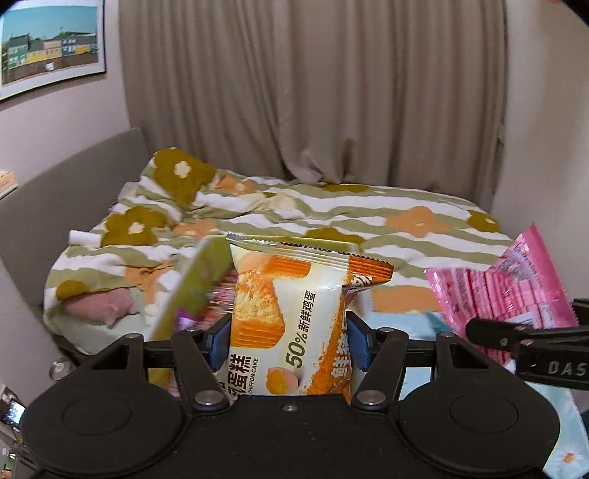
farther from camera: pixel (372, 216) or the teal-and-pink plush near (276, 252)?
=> not in the image
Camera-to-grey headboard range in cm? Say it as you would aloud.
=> eighty-six centimetres
